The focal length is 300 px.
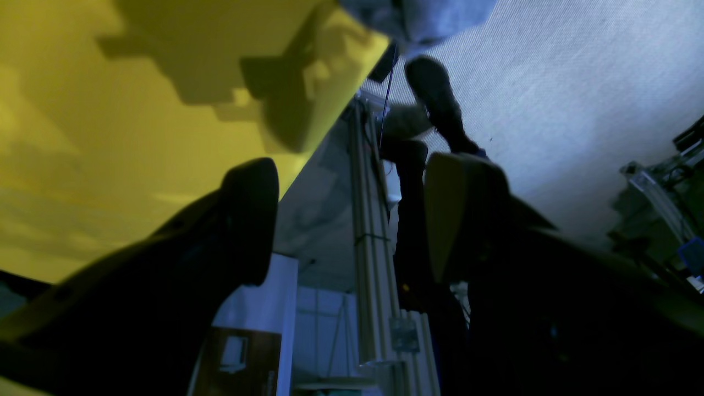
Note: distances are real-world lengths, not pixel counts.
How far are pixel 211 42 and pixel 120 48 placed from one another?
0.051 metres

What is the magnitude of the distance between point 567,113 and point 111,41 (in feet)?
4.474

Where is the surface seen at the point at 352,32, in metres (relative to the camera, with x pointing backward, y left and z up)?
(-0.168, 0.003, 0.095)

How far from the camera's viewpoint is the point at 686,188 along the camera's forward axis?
4.825 feet

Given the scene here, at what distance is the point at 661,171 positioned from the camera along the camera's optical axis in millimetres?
1375

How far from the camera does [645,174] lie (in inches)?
53.47

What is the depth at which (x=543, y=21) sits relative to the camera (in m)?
0.880

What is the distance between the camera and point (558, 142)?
4.027 feet

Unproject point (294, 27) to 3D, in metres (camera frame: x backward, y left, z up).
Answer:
(-0.164, 0.035, 0.095)

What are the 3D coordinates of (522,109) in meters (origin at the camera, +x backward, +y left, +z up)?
(-1.100, -0.609, 0.340)

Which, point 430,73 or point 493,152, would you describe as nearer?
point 430,73

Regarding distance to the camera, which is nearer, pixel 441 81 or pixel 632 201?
pixel 441 81

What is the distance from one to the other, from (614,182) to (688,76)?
1.762 feet

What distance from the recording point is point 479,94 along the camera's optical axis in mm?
1047

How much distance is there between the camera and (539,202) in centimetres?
152.1

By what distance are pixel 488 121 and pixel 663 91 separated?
0.634m

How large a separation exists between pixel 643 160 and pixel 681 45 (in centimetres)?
53.7

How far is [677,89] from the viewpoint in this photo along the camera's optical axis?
1.071 meters

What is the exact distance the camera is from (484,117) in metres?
1.120

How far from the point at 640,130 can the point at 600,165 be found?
19.6 cm

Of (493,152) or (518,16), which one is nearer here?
(518,16)
